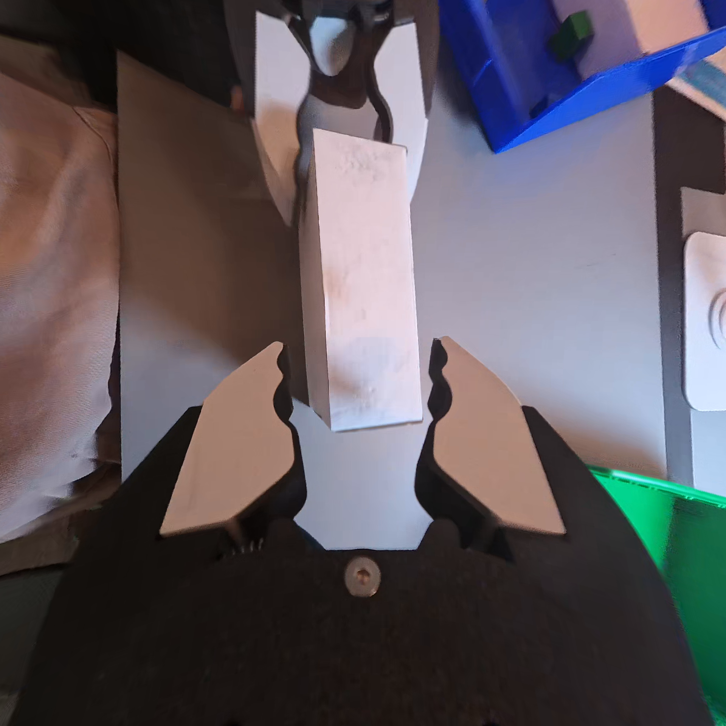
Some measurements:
Tell me how far into the scene point (712, 253) sits, measured from the camera. Use m. A rough figure will do. 0.39 m
Tell me how far into the scene point (298, 84) sits, measured from the camera. Use m. A rough figure will do. 0.16 m
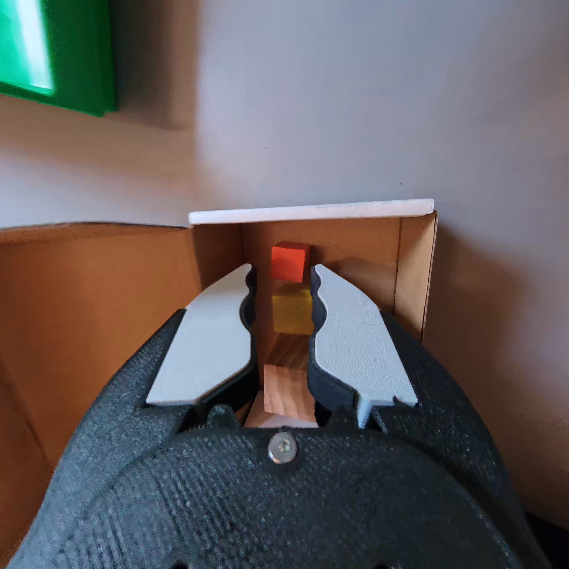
Tell me how far into the scene point (562, 63) sits, measured from the camera. Use m. A rough figure will do. 0.10 m
Tell me how far into the scene point (557, 193) sits, measured from the camera. Use m. A rough figure will do. 0.12 m
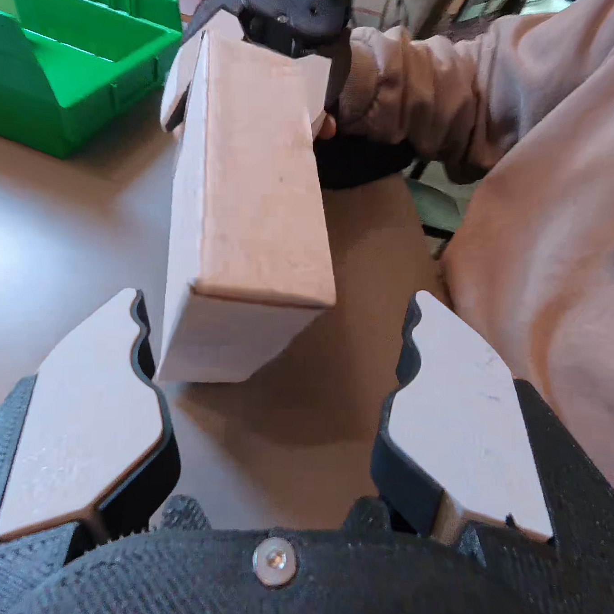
Tell me how far into the scene point (214, 181) sits, measured from the camera. Use m. A rough figure will do. 0.14 m
Tell me how far into the scene point (308, 19) sits, measured from the camera. Use m. A rough figure will do. 0.24 m
